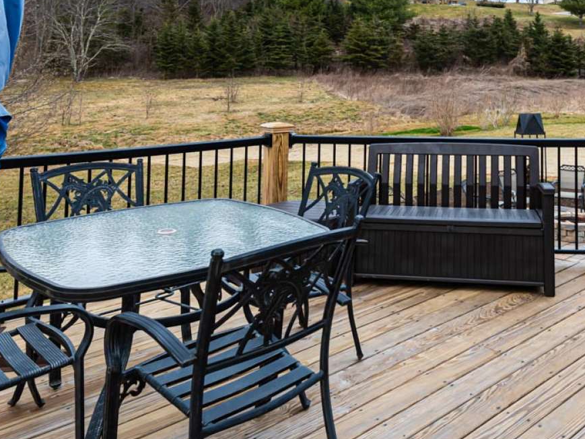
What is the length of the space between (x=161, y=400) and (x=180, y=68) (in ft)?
74.3

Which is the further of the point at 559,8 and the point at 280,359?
the point at 559,8

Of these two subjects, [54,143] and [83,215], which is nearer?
[83,215]

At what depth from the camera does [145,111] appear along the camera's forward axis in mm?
17684

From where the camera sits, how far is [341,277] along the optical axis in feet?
6.04

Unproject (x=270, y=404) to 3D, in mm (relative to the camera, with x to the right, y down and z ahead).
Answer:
(-51, 519, 1773)

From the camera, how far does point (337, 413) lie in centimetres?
234

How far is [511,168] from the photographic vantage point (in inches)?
154

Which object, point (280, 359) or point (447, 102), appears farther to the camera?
point (447, 102)

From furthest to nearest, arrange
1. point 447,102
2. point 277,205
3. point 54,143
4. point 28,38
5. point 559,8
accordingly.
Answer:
1. point 559,8
2. point 447,102
3. point 54,143
4. point 28,38
5. point 277,205

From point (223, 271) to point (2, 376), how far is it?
32.0 inches

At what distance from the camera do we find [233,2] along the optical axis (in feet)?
94.3

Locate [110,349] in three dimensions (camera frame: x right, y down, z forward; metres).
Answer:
(-0.49, 0.37, 1.85)

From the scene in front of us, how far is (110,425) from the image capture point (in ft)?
6.36

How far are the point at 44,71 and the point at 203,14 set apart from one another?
59.8ft

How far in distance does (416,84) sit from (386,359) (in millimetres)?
22300

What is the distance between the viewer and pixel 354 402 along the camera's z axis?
7.95ft

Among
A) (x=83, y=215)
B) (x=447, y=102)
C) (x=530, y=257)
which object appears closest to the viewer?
(x=83, y=215)

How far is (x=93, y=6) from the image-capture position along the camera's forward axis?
69.6 feet

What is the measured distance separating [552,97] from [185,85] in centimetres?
1285

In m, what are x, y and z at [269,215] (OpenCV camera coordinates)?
(-0.08, -0.02, 2.74)

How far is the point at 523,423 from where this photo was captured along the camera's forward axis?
2.15 m

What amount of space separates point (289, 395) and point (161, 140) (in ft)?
42.8
